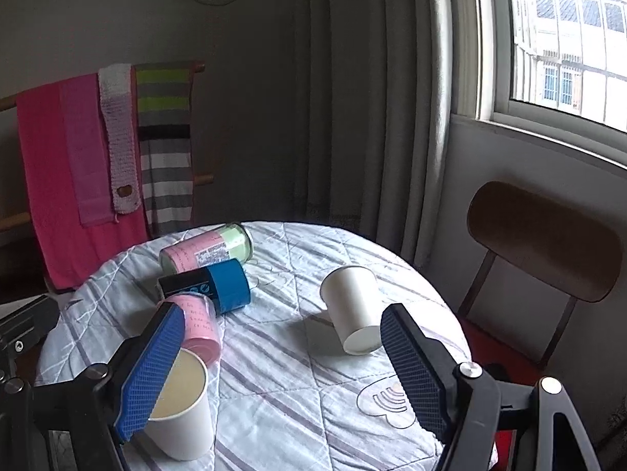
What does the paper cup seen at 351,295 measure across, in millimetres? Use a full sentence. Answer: The real width of the paper cup seen at 351,295 is roughly 60 mm.
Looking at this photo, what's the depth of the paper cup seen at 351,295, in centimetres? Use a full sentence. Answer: Along the camera's viewing axis, the paper cup seen at 351,295 is 33.1 cm out.
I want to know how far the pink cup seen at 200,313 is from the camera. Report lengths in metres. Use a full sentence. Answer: In this image, the depth of the pink cup seen at 200,313 is roughly 0.319 m.
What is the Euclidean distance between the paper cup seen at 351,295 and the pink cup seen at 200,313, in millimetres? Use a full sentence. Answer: Measured point to point, the paper cup seen at 351,295 and the pink cup seen at 200,313 are 163 mm apart.
